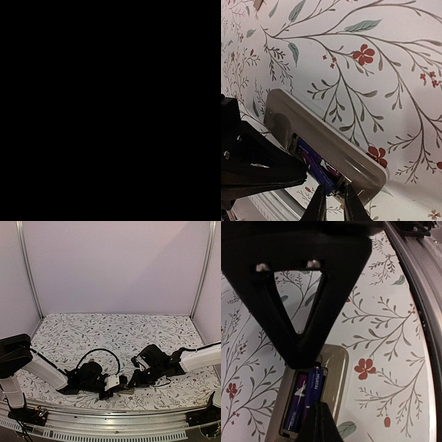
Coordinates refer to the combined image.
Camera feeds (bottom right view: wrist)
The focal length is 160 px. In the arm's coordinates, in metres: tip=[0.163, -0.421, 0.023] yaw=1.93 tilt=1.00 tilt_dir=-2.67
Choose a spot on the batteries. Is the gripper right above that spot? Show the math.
Batteries: pixel (314, 387)
Where the gripper would land: (324, 410)
Gap right in the image ≈ -0.003 m
Gap up in the image ≈ 0.015 m
Image right, in the arm's axes = (cos(yaw), sin(yaw)) = (cos(1.93), sin(1.93)) = (-0.352, 0.936)
Image up, in the arm's axes = (-sin(yaw), cos(yaw)) = (-0.936, -0.352)
Move = gap right * image right + gap up * image up = -0.003 * (-0.352, 0.936) + 0.015 * (-0.936, -0.352) = (-0.013, -0.008) m
New position = tip + move = (0.163, -0.421) + (-0.013, -0.008) = (0.150, -0.429) m
Length of the move = sqrt((-0.013)^2 + (-0.008)^2) = 0.015 m
Lined up (within 0.02 m)? 0.015 < 0.02, so yes
